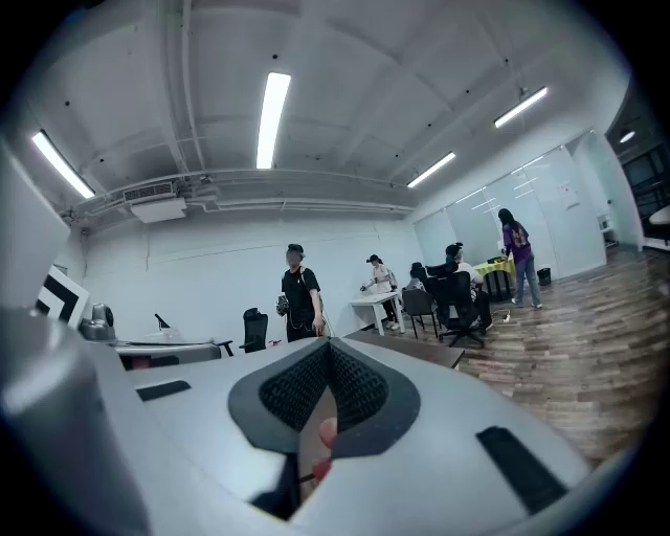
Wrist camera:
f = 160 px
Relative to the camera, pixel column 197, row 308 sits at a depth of two hundred two centimetres.
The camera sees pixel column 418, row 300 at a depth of one hundred ninety-nine centimetres.
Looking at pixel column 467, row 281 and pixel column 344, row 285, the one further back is pixel column 344, row 285.
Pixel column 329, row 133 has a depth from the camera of two hundred forty-one centimetres.
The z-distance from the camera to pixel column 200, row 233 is two hundred thirty-one centimetres.
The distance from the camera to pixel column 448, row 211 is three hundred thirty-five centimetres.
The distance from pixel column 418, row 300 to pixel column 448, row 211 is two hundred eighty-five centimetres.
